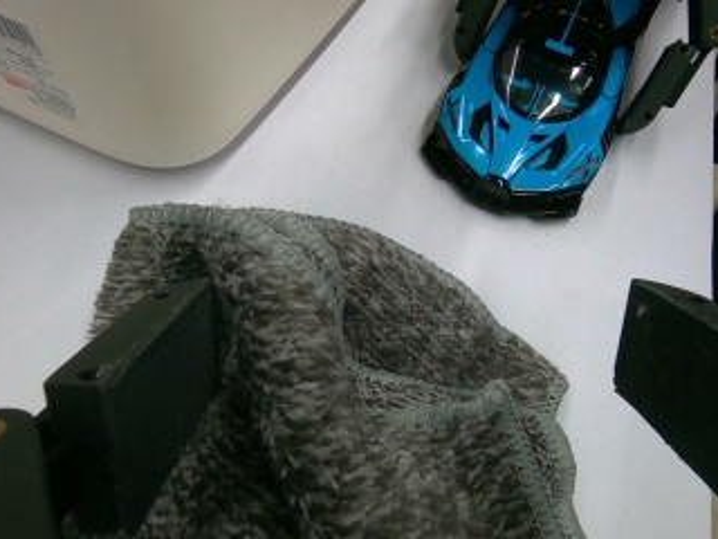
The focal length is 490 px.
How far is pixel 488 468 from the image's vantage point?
11.4cm

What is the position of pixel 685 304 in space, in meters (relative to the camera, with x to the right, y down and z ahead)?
(0.054, 0.006, 0.078)

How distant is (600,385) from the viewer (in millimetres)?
162

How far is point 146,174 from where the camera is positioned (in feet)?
0.617

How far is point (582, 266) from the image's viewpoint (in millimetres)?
184

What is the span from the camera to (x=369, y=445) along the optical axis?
8.7cm

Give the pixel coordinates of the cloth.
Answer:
[371, 394]

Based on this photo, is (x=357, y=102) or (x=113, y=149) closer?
(x=113, y=149)

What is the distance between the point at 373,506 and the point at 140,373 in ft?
0.142

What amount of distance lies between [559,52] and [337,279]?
0.152 metres

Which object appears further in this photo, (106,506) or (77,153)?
(77,153)

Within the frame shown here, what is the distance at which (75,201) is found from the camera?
18.0 centimetres

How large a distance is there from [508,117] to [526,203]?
0.112ft

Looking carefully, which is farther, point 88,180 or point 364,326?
point 88,180

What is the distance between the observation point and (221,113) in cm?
17.0

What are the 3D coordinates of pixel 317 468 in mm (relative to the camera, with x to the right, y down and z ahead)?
(-7, 33, 81)

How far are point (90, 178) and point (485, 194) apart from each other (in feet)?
0.489

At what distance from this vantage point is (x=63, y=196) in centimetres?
18.1
